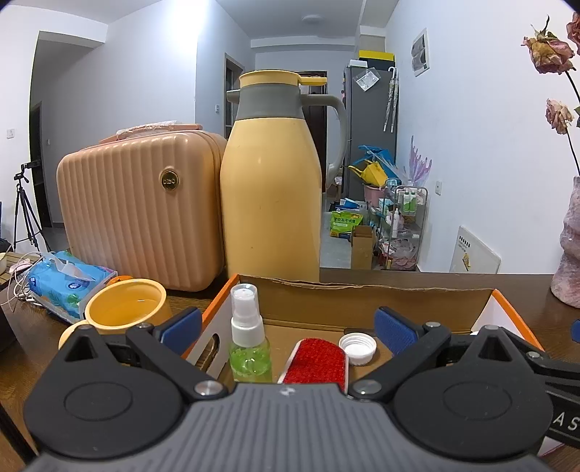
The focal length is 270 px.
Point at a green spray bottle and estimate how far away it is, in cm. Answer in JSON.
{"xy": [248, 338], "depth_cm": 17.2}
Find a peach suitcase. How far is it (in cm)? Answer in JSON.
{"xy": [141, 206], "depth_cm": 33.1}
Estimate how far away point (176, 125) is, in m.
0.37
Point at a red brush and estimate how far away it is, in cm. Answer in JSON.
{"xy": [315, 361], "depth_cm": 21.5}
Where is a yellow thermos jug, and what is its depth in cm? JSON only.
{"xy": [269, 189], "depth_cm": 31.6}
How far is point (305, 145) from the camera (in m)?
0.32
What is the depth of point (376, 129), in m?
2.56
